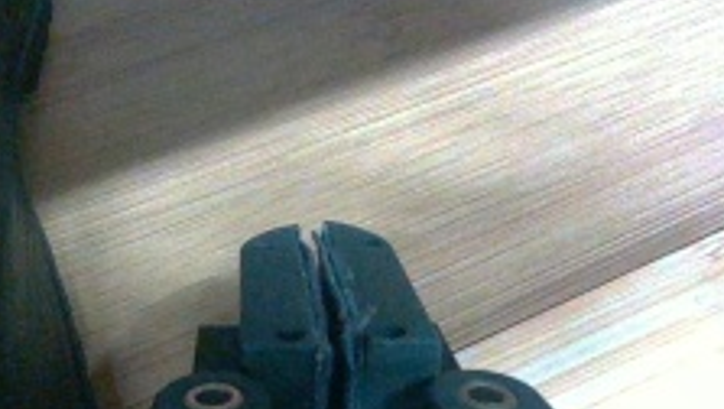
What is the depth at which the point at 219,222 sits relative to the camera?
0.410ft

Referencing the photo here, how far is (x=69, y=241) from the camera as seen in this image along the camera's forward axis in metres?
0.119

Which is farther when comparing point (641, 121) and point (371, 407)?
point (641, 121)

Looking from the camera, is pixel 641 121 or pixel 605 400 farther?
pixel 641 121

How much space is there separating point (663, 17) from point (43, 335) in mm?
144

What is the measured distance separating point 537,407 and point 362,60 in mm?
98

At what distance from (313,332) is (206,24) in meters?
0.102

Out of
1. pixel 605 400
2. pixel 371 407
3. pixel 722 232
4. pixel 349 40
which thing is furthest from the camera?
pixel 349 40

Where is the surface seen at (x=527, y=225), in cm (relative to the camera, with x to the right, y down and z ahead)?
(2.8, 0.4, 13.1)

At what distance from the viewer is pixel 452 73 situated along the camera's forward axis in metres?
0.153

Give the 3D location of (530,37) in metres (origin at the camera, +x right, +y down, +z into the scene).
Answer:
(0.035, -0.035, 0.161)

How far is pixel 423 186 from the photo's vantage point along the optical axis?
13.4 centimetres

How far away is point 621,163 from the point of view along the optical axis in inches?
5.58

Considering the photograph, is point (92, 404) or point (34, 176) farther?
point (34, 176)

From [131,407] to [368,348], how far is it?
0.129ft

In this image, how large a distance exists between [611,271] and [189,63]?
0.091m

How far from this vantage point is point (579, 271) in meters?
0.126

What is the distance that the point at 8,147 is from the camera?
0.393ft

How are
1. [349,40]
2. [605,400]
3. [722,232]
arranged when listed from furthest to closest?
1. [349,40]
2. [722,232]
3. [605,400]

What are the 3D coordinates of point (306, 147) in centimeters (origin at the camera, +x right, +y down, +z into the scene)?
(-1.1, -1.1, 13.7)

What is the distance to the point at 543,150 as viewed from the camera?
14.2 centimetres

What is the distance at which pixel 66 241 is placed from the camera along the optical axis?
0.119m
